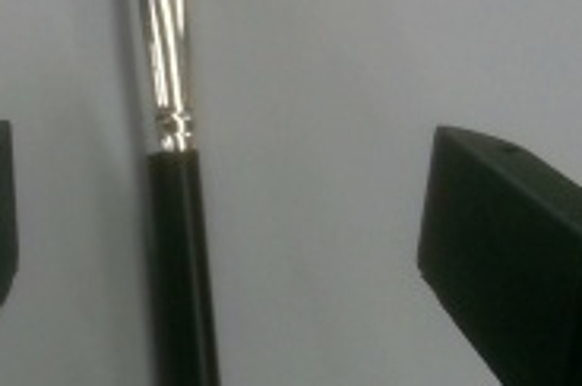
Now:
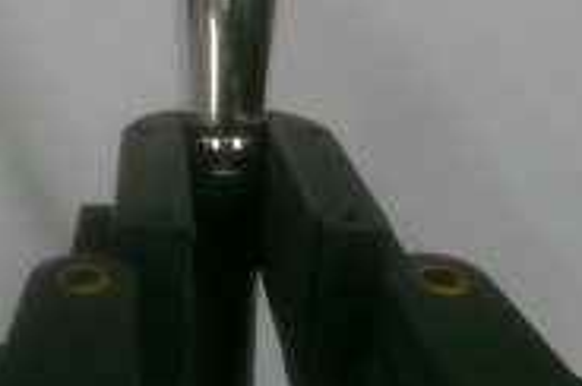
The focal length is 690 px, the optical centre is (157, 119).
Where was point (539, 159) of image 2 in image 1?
[464, 9]
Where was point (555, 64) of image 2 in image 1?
out of view
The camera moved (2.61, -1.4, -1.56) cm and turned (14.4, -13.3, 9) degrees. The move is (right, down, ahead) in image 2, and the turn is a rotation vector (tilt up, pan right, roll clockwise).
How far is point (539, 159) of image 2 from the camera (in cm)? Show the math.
Match in image 1: (464, 9)
Lens distortion: small
With the camera's turn undone = (464, 9) rotated by (-14.4, 13.3, -9) degrees = (663, 114)
Parallax in x = 663 − 539 = 124 px
Pixels from centre = 663 − 157 = 506 px
Depth = (focal length × move right − pixels from centre × move ahead) / parallax = (690 × 2.61 − 506 × (-1.56)) / 124 = (1800.9 − (-789.36)) / 124 = 2590.26 / 124 = 20.9 cm
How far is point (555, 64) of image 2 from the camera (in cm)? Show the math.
Match in image 1: out of view, so can't triangulate
Estimated depth ≈ 22.3 cm
